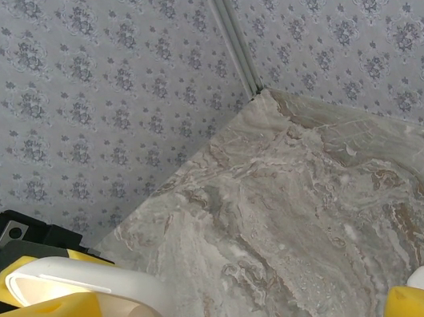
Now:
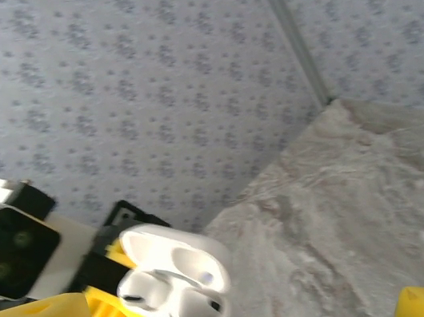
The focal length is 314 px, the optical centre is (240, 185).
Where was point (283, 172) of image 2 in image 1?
[212, 161]
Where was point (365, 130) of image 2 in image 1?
[294, 123]
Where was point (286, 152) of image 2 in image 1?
[215, 140]
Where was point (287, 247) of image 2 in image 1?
[218, 240]
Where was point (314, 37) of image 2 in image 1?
[248, 22]
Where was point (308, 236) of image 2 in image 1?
[239, 229]
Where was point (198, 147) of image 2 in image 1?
[119, 130]
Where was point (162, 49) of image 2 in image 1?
[77, 13]
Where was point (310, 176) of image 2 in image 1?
[241, 166]
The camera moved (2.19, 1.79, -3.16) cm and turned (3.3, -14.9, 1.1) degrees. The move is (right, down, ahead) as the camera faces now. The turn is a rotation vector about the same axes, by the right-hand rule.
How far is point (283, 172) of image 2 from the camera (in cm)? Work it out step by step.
Same point in image 1: (212, 161)
Lens distortion: small
Corrected for the turn = (212, 161) rotated by (-3.3, 14.9, -1.1) degrees = (294, 179)
Parallax in x = 294 - 283 = 11 px
Pixels from centre = 294 - 240 = 54 px
Depth = (focal length * move right - pixels from centre * move ahead) / parallax = (314 * 2.19 - 54 * (-3.16)) / 11 = (687.66 - (-170.64)) / 11 = 858.3 / 11 = 78.0 cm
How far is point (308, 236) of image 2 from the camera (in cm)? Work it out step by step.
Same point in image 1: (239, 229)
Lens distortion: small
Corrected for the turn = (239, 229) rotated by (-3.3, 14.9, -1.1) degrees = (324, 249)
Parallax in x = 324 - 308 = 16 px
Pixels from centre = 324 - 240 = 84 px
Depth = (focal length * move right - pixels from centre * move ahead) / parallax = (314 * 2.19 - 84 * (-3.16)) / 16 = (687.66 - (-265.44)) / 16 = 953.1 / 16 = 59.6 cm
